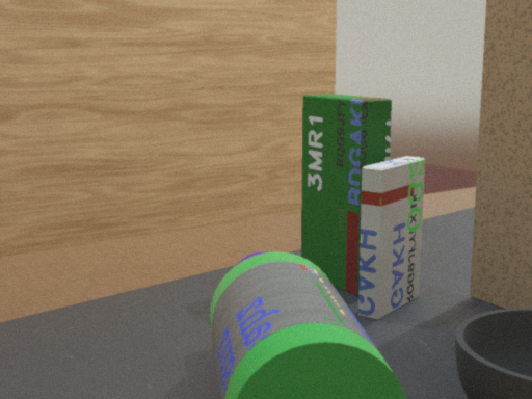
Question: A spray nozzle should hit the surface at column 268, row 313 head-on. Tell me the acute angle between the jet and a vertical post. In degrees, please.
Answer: 23°

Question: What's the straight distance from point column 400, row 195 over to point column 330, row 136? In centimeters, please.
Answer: 5.9 cm

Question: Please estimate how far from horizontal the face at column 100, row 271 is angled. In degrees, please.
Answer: 0°

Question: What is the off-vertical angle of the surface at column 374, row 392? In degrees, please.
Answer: 0°

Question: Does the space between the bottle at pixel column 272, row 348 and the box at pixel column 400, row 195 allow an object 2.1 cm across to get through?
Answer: yes

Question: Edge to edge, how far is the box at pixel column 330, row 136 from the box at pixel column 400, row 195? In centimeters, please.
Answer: 0.9 cm

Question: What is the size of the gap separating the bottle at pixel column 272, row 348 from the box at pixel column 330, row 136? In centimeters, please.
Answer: 6.8 cm

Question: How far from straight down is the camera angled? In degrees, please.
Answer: 79°

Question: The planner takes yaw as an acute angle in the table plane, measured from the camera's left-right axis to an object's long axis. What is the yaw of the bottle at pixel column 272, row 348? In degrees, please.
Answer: 83°

